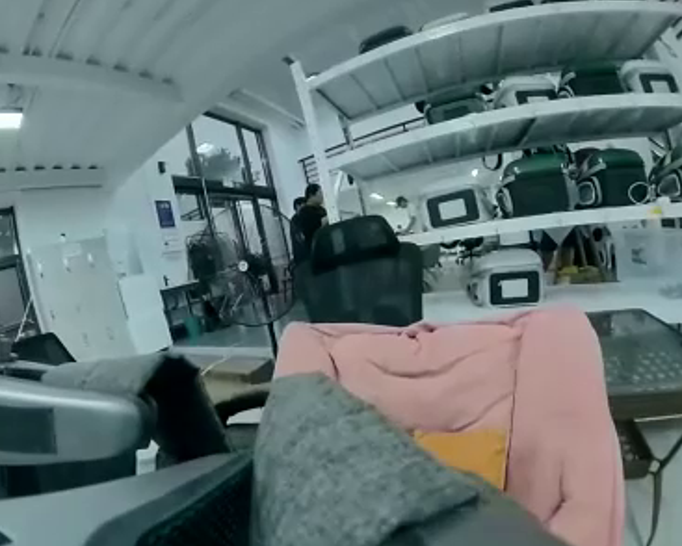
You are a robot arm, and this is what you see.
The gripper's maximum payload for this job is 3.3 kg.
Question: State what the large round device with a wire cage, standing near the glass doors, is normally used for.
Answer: Moving air to cool people or a room.

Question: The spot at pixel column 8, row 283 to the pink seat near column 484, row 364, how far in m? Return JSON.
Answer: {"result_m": 4.51}

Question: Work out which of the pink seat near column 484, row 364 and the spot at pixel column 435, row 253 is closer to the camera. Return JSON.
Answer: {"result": "pink seat near column 484, row 364"}

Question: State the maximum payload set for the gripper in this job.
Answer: The gripper's maximum payload for this job is 3.3 kg.

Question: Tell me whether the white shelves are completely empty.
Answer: No, they hold items.

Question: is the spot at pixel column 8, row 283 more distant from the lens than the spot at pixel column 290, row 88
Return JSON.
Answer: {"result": false}

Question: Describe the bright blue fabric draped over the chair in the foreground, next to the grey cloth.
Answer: The fabric draped there beside the grey cloth is pink, not bright blue.

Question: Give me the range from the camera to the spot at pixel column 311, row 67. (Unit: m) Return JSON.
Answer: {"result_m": 4.94}

